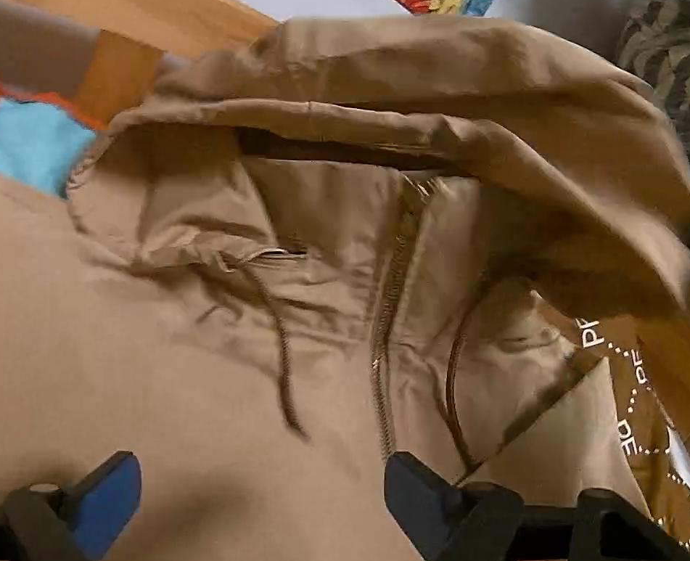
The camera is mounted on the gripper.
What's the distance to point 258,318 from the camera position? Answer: About 0.233 metres
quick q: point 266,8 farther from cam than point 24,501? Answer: Yes
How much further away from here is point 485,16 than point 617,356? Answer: About 0.115 metres
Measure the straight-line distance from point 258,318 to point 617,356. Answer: About 0.348 metres
